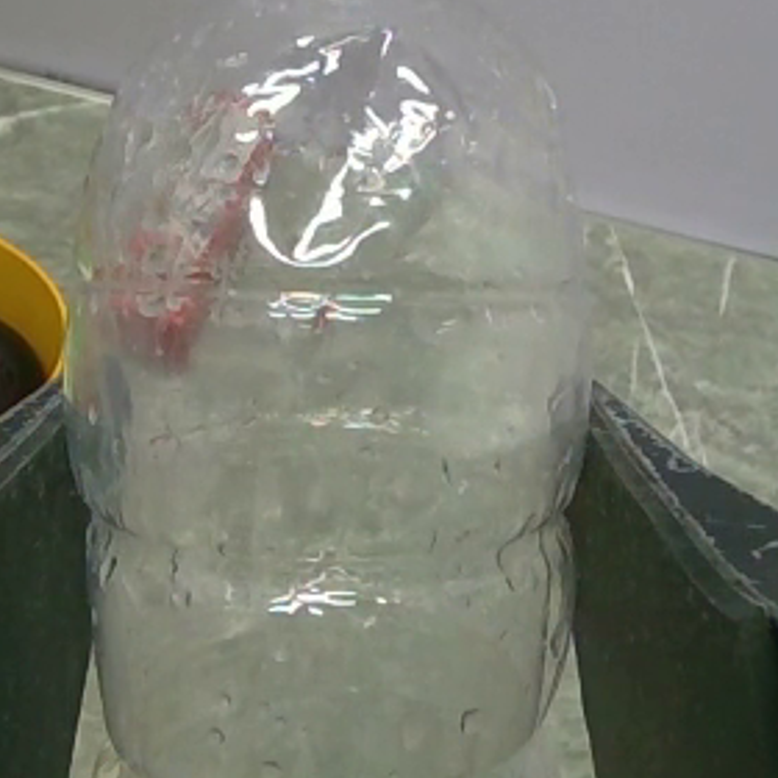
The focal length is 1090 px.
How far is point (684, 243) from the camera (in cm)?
76.1
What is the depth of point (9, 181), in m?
0.619
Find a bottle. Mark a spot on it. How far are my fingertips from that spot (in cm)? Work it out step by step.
Where the fingertips would meet: pixel (344, 397), depth ≈ 14.9 cm
Bottle: pixel (326, 387), depth ≈ 10.2 cm
Forward = object depth - fingertip depth = 10.2 - 14.9 = -4.7 cm
Right of the fingertips ≈ 0.0 cm
Down from the fingertips ≈ -0.7 cm
Straight-line distance = sqrt(forward^2 + right^2 + down^2) = sqrt((-4.7)^2 + 0.0^2 + (-0.7)^2) = 4.8 cm
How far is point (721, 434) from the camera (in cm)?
64.6
